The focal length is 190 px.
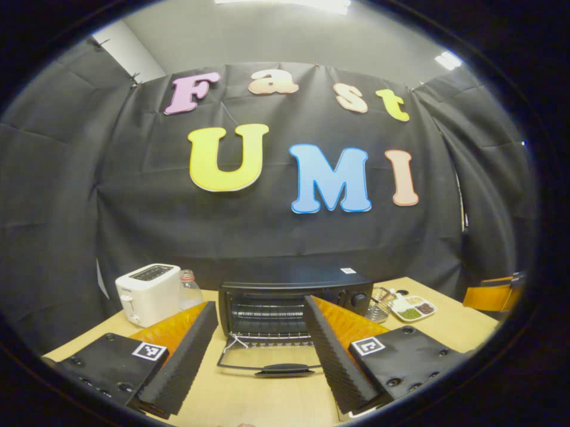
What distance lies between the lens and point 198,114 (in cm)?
73.9

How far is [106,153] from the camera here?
599 millimetres

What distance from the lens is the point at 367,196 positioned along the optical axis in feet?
2.652

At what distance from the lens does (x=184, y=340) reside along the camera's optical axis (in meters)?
0.071

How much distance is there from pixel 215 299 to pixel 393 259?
83.4cm

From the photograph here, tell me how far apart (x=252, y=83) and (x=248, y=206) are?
77.8 cm

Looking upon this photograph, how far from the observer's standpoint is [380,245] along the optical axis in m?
0.798

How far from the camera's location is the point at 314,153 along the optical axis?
79.1cm

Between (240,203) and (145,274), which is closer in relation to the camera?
(145,274)

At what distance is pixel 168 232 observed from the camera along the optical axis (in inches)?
26.51

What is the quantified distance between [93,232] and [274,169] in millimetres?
890

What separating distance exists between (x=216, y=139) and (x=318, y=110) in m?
0.538

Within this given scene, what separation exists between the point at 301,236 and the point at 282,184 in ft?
0.826

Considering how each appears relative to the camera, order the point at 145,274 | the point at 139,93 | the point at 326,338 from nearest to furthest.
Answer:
the point at 326,338 < the point at 145,274 < the point at 139,93

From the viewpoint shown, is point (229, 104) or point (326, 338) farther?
point (229, 104)

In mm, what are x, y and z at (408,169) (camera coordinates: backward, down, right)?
(-855, -271, 688)

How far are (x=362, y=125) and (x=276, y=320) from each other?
1045 millimetres

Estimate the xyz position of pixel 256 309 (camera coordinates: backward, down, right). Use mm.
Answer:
(-472, 312, -72)

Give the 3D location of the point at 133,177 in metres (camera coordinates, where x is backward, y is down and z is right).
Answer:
(-0.637, -0.197, -0.670)

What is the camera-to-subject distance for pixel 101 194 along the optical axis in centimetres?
57.8

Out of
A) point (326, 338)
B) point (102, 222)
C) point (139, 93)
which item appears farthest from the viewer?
point (139, 93)

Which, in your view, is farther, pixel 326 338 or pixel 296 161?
pixel 296 161

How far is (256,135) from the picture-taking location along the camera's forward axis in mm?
763
